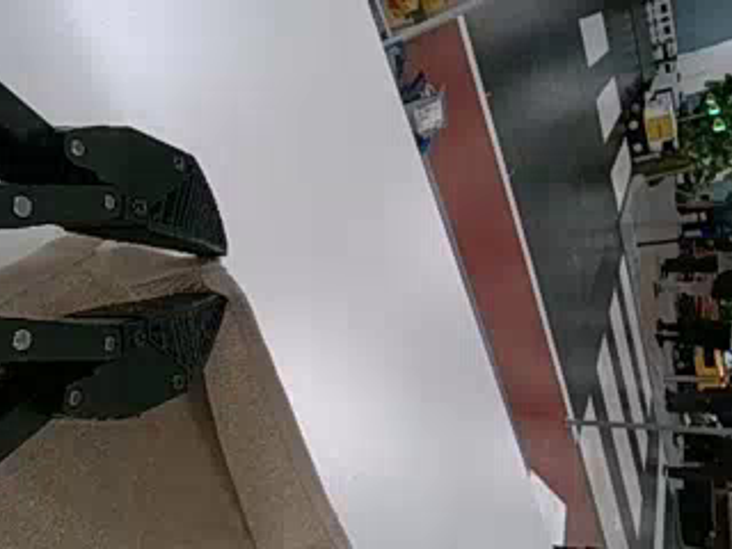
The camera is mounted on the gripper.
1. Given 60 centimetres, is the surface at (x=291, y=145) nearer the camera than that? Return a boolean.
True
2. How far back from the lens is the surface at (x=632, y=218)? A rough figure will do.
Approximately 646 centimetres.
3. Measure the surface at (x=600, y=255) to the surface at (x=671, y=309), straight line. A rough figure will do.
Approximately 344 centimetres.
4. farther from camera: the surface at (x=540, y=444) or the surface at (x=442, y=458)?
The surface at (x=540, y=444).
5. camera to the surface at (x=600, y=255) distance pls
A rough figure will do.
Approximately 506 centimetres.
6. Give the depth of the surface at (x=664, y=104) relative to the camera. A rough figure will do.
Approximately 753 centimetres.
